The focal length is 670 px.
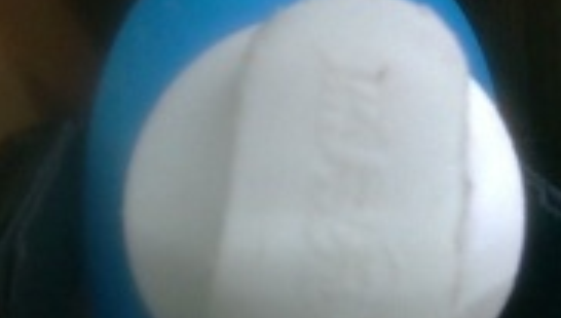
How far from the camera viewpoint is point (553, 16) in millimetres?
107

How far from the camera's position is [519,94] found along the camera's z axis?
10.8 centimetres

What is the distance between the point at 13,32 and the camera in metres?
0.113

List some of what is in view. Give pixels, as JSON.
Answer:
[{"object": "blue-and-white egg-shaped ball", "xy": [306, 223]}]

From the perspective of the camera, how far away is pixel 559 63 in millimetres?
97

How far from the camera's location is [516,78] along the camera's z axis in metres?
0.108
